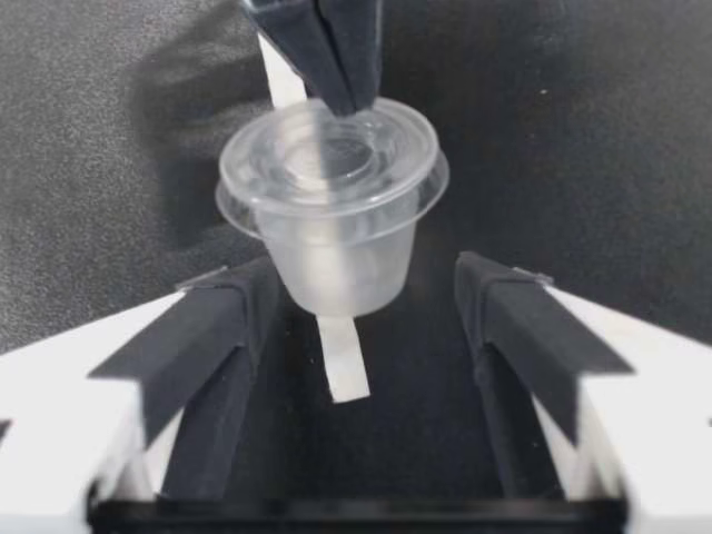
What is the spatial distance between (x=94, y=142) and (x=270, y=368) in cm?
8.2

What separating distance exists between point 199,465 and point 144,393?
0.028m

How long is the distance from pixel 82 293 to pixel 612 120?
0.135 m

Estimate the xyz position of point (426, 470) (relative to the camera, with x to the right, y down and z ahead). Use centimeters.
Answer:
(1.6, 4.1, 15.0)

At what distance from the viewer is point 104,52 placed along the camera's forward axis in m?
0.199

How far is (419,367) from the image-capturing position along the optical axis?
6.17 inches

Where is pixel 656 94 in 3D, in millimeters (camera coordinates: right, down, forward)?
(70, -42, 163)

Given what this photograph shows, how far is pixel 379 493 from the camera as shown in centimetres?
15.0

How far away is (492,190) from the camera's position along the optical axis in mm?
165

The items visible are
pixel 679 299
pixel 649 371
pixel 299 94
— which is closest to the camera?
pixel 649 371

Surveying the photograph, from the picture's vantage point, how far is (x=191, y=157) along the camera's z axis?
184 mm

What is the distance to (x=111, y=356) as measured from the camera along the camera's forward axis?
7.7 centimetres

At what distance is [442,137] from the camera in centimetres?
17.2

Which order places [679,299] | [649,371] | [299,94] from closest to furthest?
[649,371]
[679,299]
[299,94]

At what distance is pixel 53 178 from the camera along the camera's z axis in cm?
19.0

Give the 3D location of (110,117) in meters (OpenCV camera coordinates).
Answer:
(-0.066, -0.044, 0.192)

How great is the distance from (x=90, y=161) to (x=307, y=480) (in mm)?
103

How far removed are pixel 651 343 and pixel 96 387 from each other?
59mm

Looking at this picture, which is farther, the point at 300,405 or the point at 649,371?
the point at 300,405

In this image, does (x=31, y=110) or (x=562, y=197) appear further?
(x=31, y=110)

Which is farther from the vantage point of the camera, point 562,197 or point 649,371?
point 562,197

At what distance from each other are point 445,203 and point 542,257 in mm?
26

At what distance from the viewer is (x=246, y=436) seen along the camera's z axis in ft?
0.523
